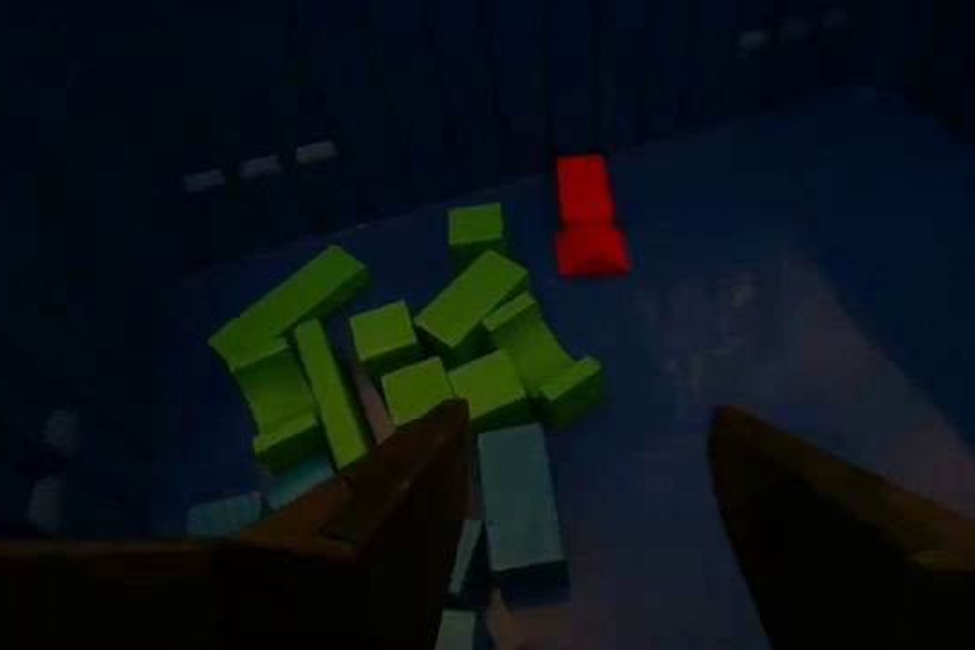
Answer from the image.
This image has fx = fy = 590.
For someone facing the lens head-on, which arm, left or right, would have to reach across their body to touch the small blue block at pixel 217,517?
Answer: left
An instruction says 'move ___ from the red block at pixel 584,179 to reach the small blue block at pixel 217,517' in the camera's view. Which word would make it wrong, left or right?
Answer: right
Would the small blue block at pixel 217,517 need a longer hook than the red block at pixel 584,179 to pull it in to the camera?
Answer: no
